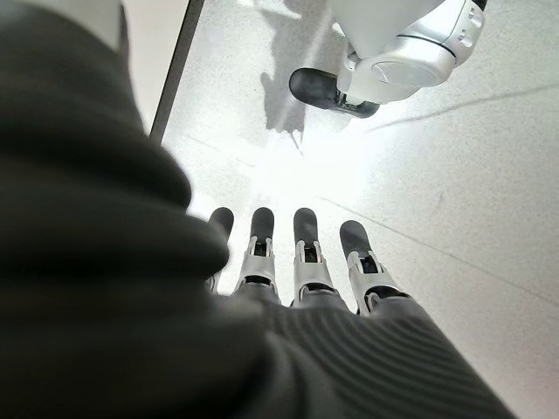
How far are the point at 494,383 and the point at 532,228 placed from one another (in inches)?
15.87

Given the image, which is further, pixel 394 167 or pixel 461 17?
pixel 394 167

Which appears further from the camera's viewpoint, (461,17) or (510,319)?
(510,319)

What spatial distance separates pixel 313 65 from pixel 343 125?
14.4 cm

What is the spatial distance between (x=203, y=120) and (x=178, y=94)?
0.271 ft

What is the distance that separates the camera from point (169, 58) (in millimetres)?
494

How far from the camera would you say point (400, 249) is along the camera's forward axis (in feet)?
1.980

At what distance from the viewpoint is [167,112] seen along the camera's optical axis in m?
0.578

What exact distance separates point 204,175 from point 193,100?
0.173m

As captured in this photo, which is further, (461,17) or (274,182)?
(274,182)

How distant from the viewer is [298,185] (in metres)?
0.615

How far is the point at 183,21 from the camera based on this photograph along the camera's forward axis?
494 mm

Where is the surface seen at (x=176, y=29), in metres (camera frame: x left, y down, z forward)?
(0.152, -0.345, 0.482)

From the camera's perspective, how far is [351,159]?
1.916 ft

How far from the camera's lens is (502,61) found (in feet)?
1.588

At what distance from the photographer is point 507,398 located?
0.625 m

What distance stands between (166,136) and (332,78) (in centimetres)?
40.0

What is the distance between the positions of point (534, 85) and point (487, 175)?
186 millimetres

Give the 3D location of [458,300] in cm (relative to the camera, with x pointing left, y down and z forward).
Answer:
(-46.5, 20.4, 59.8)

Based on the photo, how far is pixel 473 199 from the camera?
0.546 metres

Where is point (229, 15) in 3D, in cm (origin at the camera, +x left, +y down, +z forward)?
(6.1, -42.3, 55.0)
